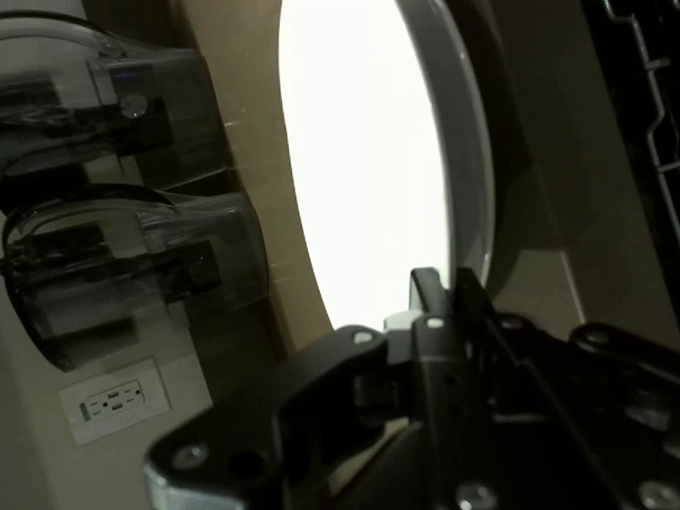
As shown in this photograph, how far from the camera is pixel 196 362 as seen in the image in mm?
741

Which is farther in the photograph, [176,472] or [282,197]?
[282,197]

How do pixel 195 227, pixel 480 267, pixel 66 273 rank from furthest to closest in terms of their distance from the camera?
1. pixel 195 227
2. pixel 66 273
3. pixel 480 267

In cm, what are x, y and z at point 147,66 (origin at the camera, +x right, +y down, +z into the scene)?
(-21.7, -21.3, 59.5)

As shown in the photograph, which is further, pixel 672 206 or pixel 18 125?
pixel 18 125

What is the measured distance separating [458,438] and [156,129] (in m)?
0.610

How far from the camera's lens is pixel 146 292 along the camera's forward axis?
587 millimetres

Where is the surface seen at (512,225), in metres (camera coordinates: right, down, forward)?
(0.064, -0.011, 0.190)

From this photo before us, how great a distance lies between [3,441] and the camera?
663 mm

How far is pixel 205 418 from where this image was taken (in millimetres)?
95

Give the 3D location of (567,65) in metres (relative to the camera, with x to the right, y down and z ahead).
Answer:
(0.079, -0.066, 0.178)

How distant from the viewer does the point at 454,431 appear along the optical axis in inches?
3.26

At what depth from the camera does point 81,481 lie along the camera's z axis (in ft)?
2.255

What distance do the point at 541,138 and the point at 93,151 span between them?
0.560m

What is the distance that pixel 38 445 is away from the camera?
675mm

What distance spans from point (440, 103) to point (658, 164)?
0.712ft

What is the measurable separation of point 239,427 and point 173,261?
522 mm

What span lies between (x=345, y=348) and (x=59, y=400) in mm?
698

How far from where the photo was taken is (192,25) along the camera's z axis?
619 millimetres

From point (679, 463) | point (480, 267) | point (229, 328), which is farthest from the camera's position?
point (229, 328)

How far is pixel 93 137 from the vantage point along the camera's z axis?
596 mm

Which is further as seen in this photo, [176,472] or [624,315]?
[624,315]

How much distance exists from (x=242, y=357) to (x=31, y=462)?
0.290m
